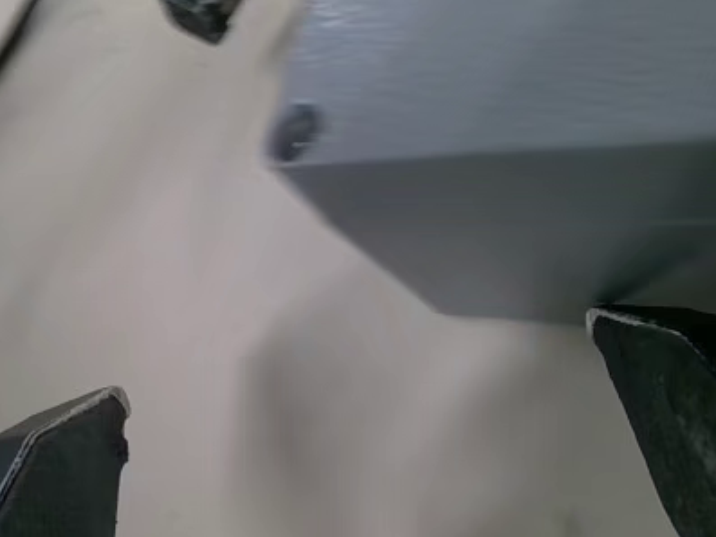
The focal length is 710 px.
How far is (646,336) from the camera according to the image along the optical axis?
0.09 m

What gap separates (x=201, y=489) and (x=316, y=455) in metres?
0.02

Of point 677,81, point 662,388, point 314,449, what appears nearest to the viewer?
point 677,81

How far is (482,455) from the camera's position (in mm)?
105

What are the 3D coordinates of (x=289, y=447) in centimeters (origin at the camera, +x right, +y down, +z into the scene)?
(-1.2, 3.0, 11.8)

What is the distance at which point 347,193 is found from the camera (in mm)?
81

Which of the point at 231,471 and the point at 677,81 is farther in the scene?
the point at 231,471

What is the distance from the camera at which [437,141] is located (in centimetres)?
6.9

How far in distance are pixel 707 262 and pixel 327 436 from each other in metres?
0.06

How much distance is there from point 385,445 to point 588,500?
0.103ft

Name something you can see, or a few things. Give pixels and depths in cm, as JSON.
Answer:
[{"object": "lid", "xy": [590, 22], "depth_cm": 6.6}]

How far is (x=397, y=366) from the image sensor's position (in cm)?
11.7

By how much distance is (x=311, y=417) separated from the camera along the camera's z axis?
0.12 metres

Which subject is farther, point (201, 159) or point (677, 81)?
point (201, 159)

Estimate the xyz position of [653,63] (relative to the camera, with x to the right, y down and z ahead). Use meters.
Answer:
(0.024, -0.017, 0.061)

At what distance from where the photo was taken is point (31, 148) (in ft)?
0.61

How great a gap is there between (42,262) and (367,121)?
0.12m

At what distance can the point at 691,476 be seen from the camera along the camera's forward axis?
0.262ft
